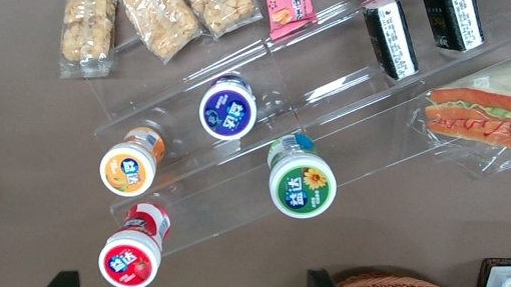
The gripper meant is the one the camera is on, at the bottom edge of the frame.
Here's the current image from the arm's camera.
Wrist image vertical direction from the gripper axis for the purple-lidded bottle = up
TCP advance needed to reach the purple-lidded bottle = 22.3 centimeters
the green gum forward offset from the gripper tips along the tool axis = 16.7 centimeters
